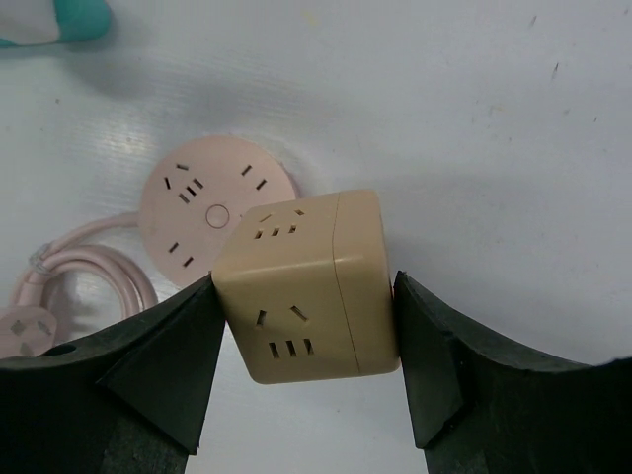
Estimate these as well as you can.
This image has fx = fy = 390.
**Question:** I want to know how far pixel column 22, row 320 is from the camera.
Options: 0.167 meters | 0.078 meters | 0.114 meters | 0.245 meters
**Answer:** 0.245 meters

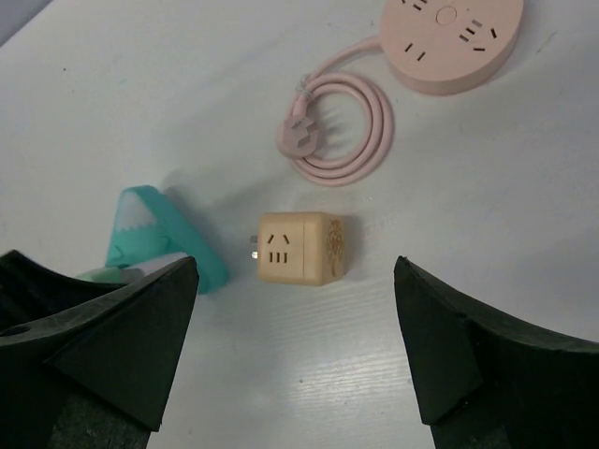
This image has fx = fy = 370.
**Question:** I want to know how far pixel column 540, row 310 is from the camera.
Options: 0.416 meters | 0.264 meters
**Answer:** 0.264 meters

